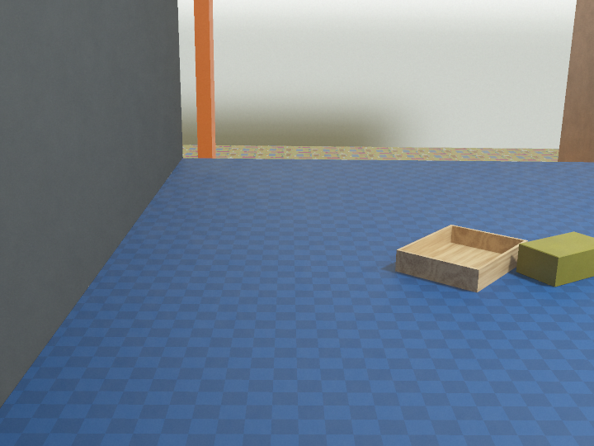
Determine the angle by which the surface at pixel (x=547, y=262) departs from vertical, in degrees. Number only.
0
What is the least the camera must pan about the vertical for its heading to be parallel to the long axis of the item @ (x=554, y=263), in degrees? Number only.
58
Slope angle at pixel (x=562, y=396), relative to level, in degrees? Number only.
0
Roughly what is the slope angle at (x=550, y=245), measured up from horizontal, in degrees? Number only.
0
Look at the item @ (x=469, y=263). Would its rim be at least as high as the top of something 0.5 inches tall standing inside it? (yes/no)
yes
